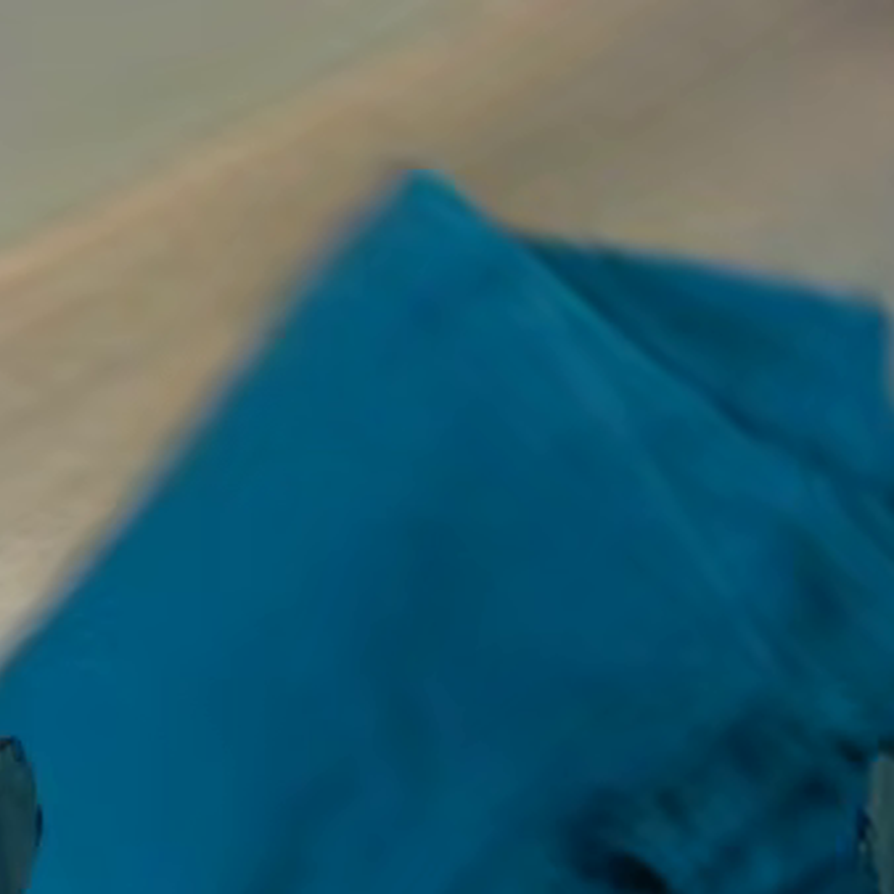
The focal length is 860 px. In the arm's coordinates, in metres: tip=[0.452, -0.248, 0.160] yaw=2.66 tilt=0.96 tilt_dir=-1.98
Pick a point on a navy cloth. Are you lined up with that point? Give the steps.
Navy cloth: pixel (474, 670)
Spot straight below the gripper: (509, 881)
Offset right in the image ≈ -0.010 m
Offset up in the image ≈ 0.060 m
Image right, in the arm's axes = (cos(yaw), sin(yaw)) = (cos(2.66), sin(2.66)) = (-0.886, 0.463)
Image up, in the arm's axes = (-sin(yaw), cos(yaw)) = (-0.463, -0.886)
Move = offset right * image right + offset up * image up = -0.010 * (-0.886, 0.463) + 0.060 * (-0.463, -0.886) = (-0.019, -0.058) m
Target = tip + move = (0.452, -0.248) + (-0.019, -0.058) = (0.433, -0.306) m
Distance to move = sqrt((-0.019)^2 + (-0.058)^2) = 0.061 m
Lined up (within 0.02 m)? 0.061 >= 0.02, so no
